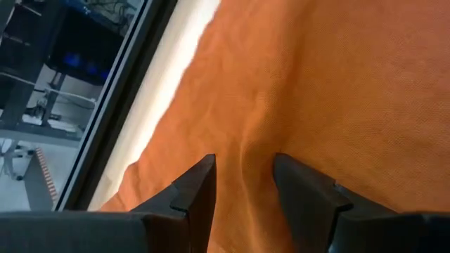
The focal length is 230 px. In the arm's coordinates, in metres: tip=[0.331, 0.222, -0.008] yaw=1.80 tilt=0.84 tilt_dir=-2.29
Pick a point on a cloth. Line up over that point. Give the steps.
Cloth: at (316, 79)
Spot straight below the gripper: (248, 168)
Offset right in the picture ≈ 0.036 m
Offset up in the picture ≈ 0.038 m
Picture right, in the arm's axes = (cos(yaw), sin(yaw)) = (cos(1.80), sin(1.80)) = (-0.227, 0.974)
Picture up, in the arm's axes = (-sin(yaw), cos(yaw)) = (-0.974, -0.227)
Move = offset right * picture right + offset up * picture up = 0.036 * (-0.227, 0.974) + 0.038 * (-0.974, -0.227) = (-0.045, 0.026) m
New position = tip + move = (0.331, 0.222) + (-0.045, 0.026) = (0.286, 0.248) m
Distance to move = sqrt((-0.045)^2 + 0.026^2) = 0.052 m
Lined up before moving (within 0.02 m)? 0.052 >= 0.02, so no
